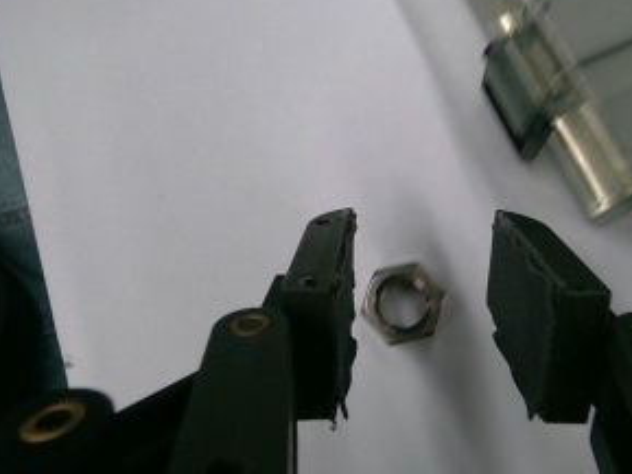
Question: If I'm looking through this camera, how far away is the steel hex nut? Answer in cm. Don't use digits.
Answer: thirteen centimetres

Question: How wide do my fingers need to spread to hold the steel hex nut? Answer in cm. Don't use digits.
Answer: two centimetres

